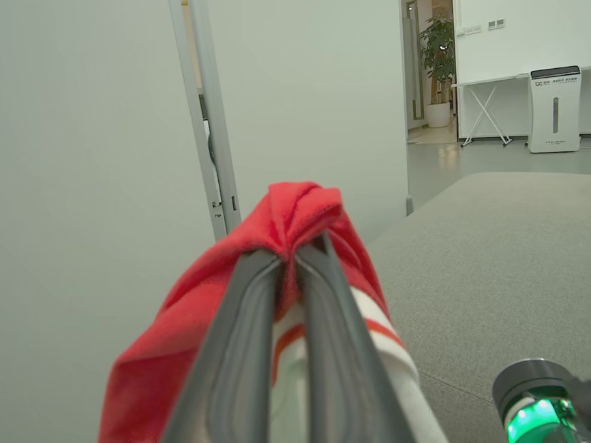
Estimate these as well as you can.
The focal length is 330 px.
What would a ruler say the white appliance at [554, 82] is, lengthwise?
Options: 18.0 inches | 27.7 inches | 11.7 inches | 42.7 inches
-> 27.7 inches
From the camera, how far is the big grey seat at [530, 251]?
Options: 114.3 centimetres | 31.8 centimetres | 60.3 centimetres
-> 60.3 centimetres
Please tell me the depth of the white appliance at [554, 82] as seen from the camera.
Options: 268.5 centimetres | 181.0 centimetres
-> 268.5 centimetres
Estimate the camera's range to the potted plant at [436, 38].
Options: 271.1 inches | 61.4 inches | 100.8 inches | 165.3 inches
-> 165.3 inches
